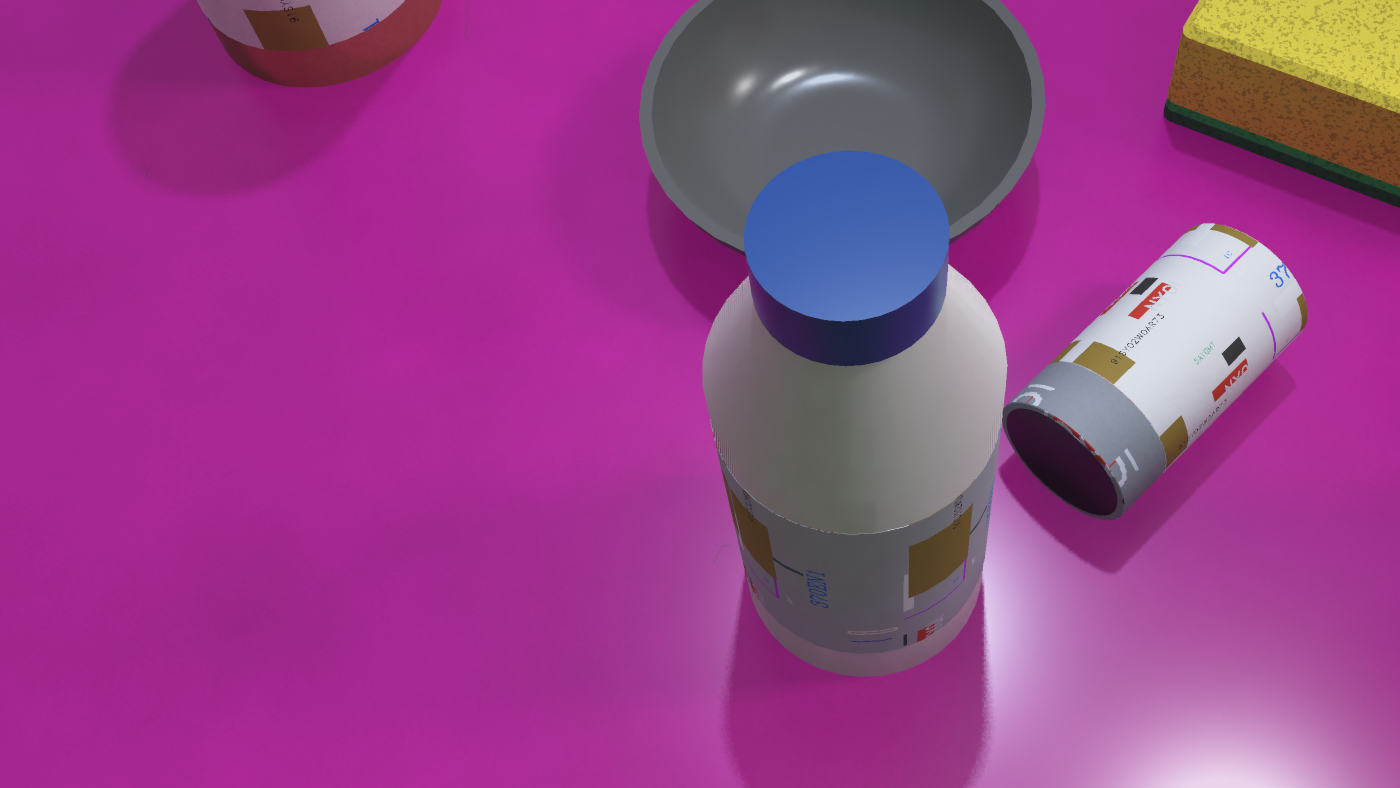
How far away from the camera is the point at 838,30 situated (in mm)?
397

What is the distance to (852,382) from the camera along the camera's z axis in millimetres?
235

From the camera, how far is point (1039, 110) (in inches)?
14.09

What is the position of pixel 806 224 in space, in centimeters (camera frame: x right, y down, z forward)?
(1.6, -2.5, 22.8)

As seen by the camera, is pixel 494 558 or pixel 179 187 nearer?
pixel 494 558

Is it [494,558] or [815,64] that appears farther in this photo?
[815,64]

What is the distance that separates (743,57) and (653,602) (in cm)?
14.4

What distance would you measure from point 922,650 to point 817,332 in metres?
0.117

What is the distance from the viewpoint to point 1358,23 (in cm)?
35.1

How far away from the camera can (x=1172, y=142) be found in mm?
382

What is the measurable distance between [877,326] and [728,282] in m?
0.157

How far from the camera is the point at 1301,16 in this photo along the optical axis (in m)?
0.354

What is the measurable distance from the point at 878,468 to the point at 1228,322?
0.115 metres

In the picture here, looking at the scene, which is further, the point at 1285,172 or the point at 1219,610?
the point at 1285,172

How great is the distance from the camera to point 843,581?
0.916ft

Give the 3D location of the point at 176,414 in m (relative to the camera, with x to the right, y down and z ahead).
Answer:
(-0.127, 0.005, 0.377)

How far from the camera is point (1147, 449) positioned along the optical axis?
1.033 ft
